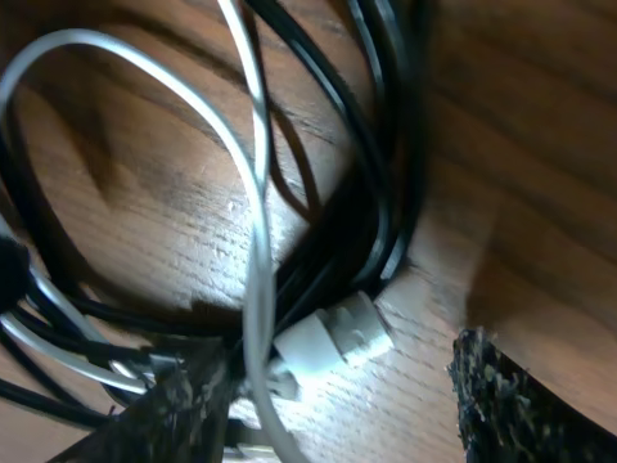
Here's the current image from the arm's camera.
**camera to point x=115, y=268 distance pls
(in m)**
0.125 m

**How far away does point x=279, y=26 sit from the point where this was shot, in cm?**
8.9 cm

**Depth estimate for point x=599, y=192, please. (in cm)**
8.4 cm

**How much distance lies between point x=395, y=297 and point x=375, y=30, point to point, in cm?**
6.2 cm

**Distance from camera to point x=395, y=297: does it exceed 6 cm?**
Yep

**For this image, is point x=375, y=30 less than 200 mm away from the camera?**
Yep

